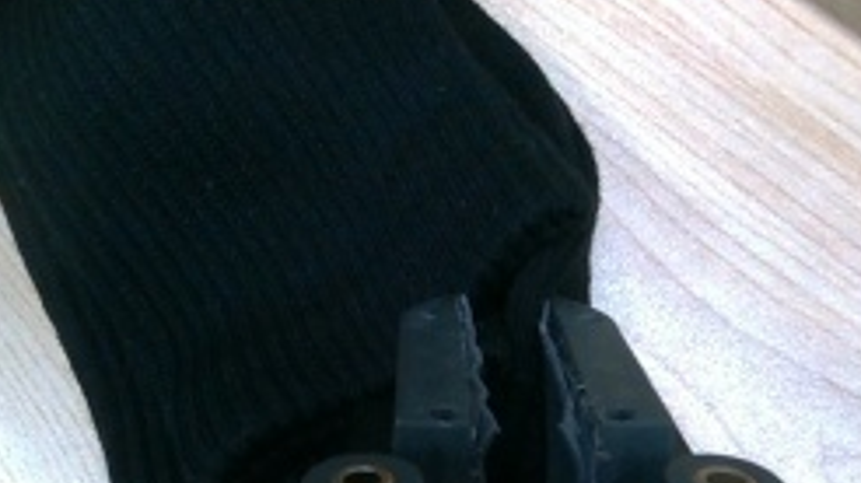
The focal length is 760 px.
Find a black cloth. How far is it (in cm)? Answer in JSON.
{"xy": [274, 145], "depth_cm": 11.2}
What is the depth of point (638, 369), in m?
0.081
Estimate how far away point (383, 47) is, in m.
0.112
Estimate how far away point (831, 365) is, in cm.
12.4
